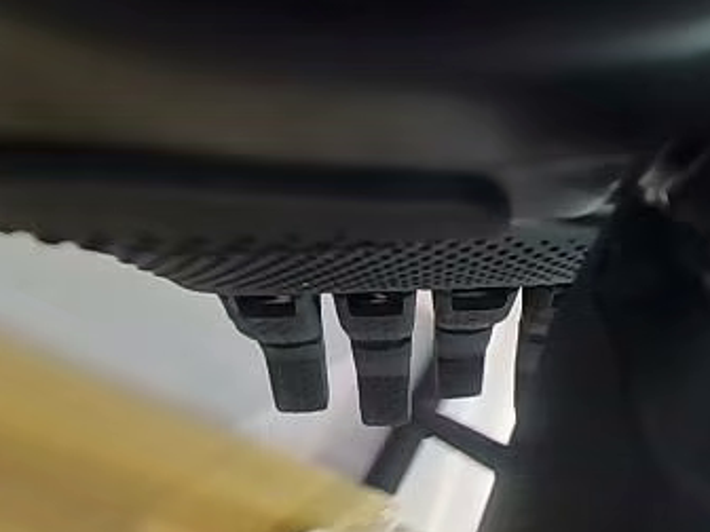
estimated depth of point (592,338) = 63 millimeters
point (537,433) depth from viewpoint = 69 millimeters
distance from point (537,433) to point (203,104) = 47 millimeters
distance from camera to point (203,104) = 60 millimeters
